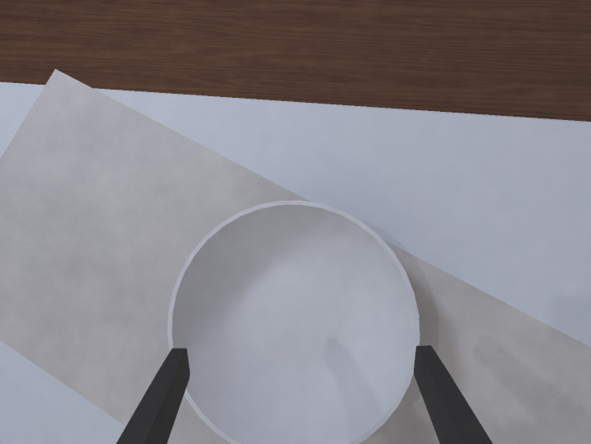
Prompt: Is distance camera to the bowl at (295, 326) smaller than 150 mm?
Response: no

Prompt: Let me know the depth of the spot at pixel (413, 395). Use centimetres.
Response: 27.9 cm

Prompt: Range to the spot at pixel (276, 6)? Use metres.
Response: 1.130 m

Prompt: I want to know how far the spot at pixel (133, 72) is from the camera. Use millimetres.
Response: 1152 mm

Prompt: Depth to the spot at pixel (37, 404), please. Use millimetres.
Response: 309 mm

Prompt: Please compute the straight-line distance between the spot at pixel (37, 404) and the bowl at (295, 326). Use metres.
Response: 0.213 m

